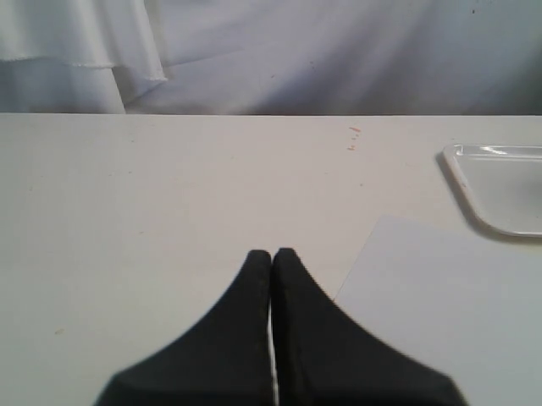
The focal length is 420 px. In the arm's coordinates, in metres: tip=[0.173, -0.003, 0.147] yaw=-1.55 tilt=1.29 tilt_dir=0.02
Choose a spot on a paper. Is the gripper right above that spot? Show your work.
Paper: pixel (452, 299)
Going straight down, the gripper lands: below the image
Error right in the image ~ 0.148 m
Error up in the image ~ 0.146 m
Image right, in the arm's axes = (cos(yaw), sin(yaw)) = (cos(-1.55), sin(-1.55)) = (0.021, -1.000)
Image up, in the arm's axes = (-sin(yaw), cos(yaw)) = (1.000, 0.021)
Move = error right * image right + error up * image up = 0.148 * (0.021, -1.000) + 0.146 * (1.000, 0.021) = (0.149, -0.145) m
Goal = tip + move = (0.173, -0.003) + (0.149, -0.145) = (0.322, -0.148) m
Distance to move = sqrt(0.149**2 + (-0.145)**2) = 0.208 m
Lined up (within 0.02 m)? 0.208 >= 0.02, so no
